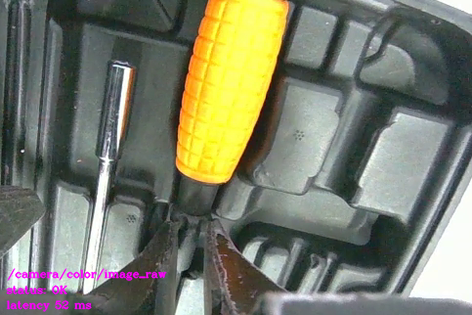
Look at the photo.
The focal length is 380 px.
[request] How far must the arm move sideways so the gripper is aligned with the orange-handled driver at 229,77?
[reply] right: 0.4 inches
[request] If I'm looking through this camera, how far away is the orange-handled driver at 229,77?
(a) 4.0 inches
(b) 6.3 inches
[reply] a
